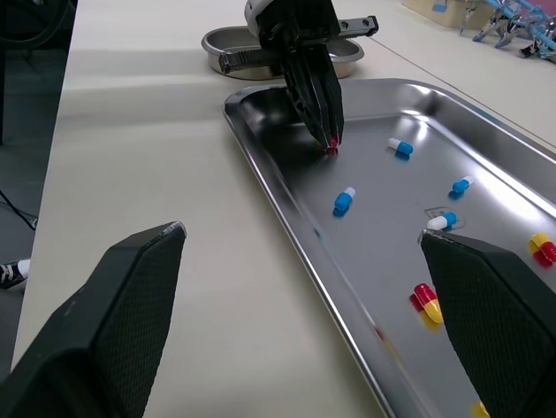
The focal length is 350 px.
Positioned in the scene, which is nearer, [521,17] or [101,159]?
[101,159]

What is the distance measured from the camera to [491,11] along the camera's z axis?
1.786ft

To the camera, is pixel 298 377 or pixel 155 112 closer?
pixel 298 377

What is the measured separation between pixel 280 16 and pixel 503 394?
0.247m

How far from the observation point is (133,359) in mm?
65

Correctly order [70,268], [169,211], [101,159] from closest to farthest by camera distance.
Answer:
[70,268] < [169,211] < [101,159]

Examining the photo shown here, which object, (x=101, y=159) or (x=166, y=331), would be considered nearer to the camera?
(x=166, y=331)

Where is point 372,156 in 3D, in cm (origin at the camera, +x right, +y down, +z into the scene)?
(7.1, -4.0, 26.0)

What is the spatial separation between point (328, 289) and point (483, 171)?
0.630ft

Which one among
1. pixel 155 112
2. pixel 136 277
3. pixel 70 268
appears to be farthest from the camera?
pixel 155 112

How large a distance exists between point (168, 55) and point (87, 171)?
8.53 inches

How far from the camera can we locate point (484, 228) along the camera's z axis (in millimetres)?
212

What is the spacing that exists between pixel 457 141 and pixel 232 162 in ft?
0.624

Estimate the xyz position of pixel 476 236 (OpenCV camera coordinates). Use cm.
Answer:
(11.9, 1.7, 20.6)

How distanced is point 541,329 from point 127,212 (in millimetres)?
193

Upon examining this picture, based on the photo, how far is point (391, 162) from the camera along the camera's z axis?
25.7cm

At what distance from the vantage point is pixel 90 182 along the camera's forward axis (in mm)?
216

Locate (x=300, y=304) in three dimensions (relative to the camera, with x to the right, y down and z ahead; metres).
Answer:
(0.011, 0.044, 0.161)

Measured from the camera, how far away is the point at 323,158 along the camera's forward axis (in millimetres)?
251

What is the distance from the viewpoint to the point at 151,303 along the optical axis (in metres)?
0.075

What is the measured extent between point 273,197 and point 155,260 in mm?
103

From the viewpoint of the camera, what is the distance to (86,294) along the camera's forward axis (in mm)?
62

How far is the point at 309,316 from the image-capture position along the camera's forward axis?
156mm
